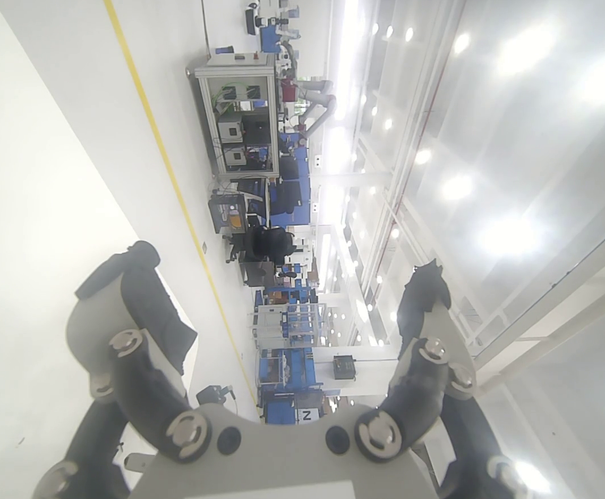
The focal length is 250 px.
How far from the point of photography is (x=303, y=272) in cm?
627.7

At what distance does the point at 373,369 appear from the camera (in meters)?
5.912

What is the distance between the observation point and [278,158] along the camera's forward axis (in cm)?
355.0

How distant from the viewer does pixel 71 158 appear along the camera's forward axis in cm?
39.4

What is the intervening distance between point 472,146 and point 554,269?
2207mm

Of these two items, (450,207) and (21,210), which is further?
(450,207)

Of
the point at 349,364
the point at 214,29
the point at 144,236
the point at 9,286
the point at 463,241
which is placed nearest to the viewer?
the point at 9,286

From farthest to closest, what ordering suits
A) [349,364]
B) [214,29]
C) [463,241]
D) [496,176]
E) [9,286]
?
1. [349,364]
2. [463,241]
3. [496,176]
4. [214,29]
5. [9,286]

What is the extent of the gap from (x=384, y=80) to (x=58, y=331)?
753.2 centimetres

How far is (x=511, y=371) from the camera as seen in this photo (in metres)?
4.249

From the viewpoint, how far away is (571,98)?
3.082 m

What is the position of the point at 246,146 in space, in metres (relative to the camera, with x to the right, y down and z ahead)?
(-0.756, -1.353, 3.401)

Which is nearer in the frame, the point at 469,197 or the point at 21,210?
the point at 21,210

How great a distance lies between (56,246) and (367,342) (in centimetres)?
705.0

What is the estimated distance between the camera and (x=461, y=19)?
457.9cm

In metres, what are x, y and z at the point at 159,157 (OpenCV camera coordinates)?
(-1.167, -0.736, 2.030)

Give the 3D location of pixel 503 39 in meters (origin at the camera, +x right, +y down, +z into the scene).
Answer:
(2.821, -2.942, 3.866)

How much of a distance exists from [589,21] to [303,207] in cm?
368.0

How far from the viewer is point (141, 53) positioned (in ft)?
6.054

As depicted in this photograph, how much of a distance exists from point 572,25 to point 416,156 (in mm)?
2632

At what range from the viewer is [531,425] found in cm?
389.3

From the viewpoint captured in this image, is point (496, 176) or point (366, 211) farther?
point (366, 211)

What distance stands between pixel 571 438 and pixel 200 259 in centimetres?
534.1
